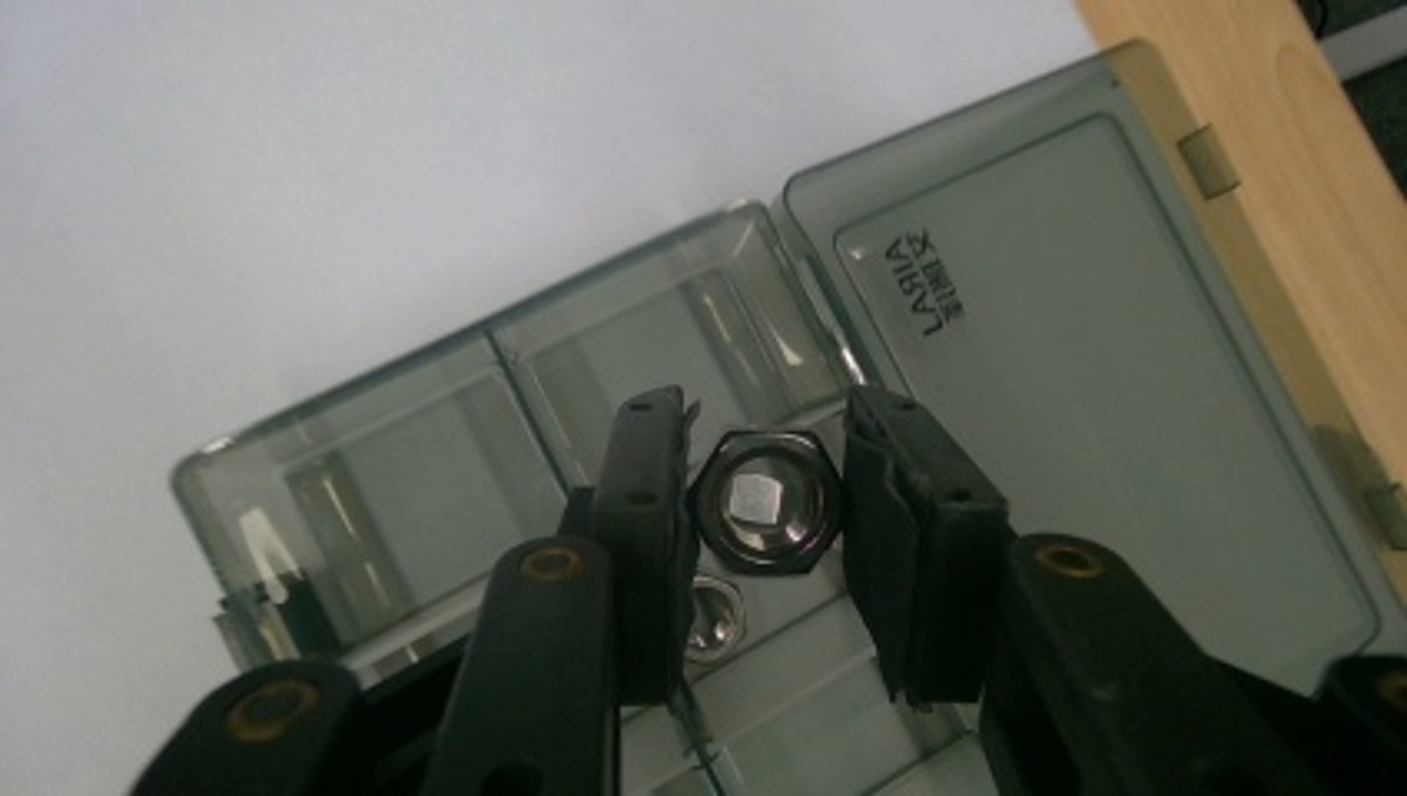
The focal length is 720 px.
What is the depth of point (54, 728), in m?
0.163
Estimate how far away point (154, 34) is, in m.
0.179
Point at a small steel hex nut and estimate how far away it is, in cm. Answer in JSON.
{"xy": [764, 495], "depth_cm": 9.0}
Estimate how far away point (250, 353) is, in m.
0.176
